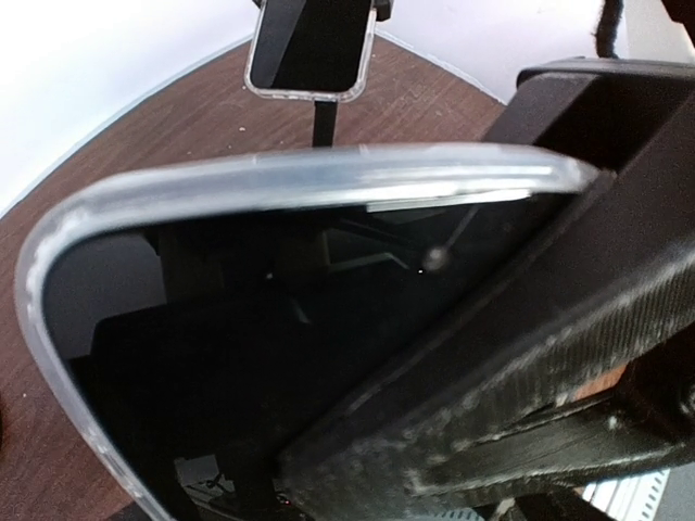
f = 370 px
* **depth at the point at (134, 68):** 38.4 cm
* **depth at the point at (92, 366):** 3.2 cm
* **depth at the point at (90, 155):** 35.7 cm
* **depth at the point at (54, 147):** 34.6 cm
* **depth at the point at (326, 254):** 3.4 cm
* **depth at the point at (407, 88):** 48.0 cm
